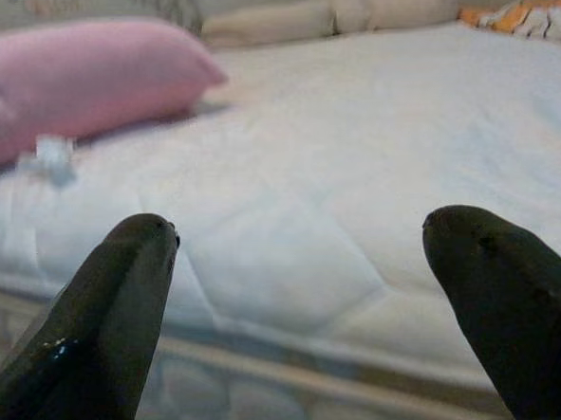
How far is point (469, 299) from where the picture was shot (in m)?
0.086

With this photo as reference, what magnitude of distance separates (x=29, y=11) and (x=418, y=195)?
3.522 feet

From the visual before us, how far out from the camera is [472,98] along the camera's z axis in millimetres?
452

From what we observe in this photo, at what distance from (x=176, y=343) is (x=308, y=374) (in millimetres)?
113

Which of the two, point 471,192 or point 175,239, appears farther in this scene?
point 471,192

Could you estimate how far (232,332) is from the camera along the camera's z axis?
0.926 feet

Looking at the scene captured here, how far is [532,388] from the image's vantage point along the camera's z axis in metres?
0.070

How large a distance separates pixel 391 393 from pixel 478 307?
0.187 metres

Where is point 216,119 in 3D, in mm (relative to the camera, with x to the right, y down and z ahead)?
(-87, -123, 520)

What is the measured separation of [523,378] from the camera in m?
0.072

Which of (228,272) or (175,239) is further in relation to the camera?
(228,272)

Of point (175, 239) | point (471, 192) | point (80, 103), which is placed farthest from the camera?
point (80, 103)

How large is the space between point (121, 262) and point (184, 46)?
0.500 metres

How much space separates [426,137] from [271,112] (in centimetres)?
22.4

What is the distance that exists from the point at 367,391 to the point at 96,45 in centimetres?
48.2

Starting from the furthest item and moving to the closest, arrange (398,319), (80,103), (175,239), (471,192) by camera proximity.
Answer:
(80,103), (471,192), (398,319), (175,239)

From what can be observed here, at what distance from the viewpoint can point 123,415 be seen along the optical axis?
68mm

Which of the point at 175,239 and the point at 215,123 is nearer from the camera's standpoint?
the point at 175,239

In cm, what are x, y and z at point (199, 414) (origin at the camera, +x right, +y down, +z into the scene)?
(-7.0, 17.8, 33.2)

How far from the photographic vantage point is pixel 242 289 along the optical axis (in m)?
0.277

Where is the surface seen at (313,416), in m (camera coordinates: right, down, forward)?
(0.024, 0.148, 0.276)

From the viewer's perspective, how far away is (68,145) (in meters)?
0.478

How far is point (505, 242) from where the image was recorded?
0.077 metres
